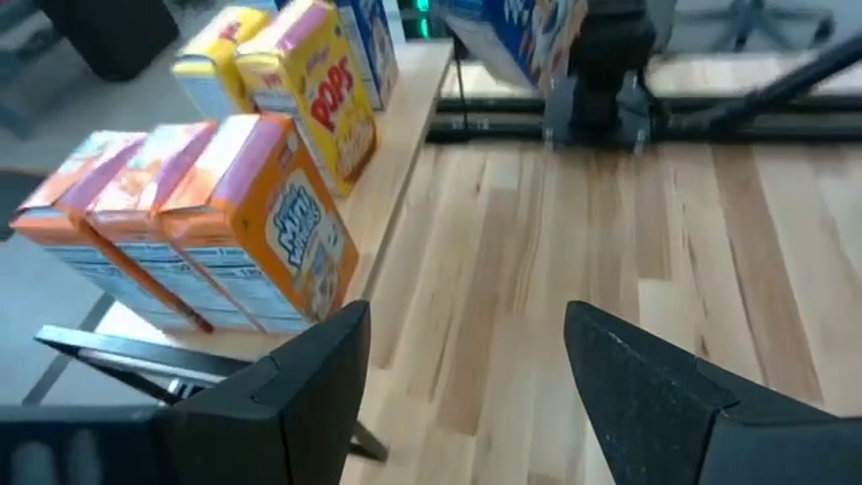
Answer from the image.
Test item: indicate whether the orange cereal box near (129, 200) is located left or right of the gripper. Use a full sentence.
Measured against the claw, the orange cereal box near (129, 200) lies left.
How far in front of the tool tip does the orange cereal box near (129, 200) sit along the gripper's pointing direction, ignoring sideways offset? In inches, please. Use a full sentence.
The fingertips would draw level with the orange cereal box near (129, 200) after a forward move of 4.1 in.
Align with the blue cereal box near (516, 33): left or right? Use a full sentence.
Aligning the TCP with the blue cereal box near (516, 33) requires a shift to the right.
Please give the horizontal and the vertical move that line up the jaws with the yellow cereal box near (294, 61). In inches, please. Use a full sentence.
The planar move that aligns the end effector with the yellow cereal box near (294, 61) is 3.9 in left and 2.8 in up.
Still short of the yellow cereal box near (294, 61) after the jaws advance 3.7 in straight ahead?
Yep.
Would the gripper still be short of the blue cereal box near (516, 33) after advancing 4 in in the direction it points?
Yep.
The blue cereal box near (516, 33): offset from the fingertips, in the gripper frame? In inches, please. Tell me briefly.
Move 1.5 in right, 3.4 in up and 7.6 in forward.
